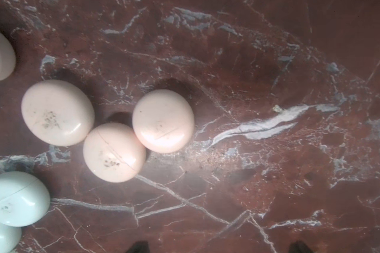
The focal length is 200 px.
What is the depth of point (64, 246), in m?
0.216
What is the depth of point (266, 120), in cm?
18.2
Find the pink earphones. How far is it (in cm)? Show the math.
Position in the image: (163, 120)
Endpoints: (140, 140), (187, 102)
Span in pixels = √((187 − 140)² + (140 − 102)²) = 60 px
Physical span ≈ 4.8 cm
Depth = focal length × physical span ÷ span in pixels = 200 × 4.8 ÷ 60 = 16.0 cm
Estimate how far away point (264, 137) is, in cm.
18.6
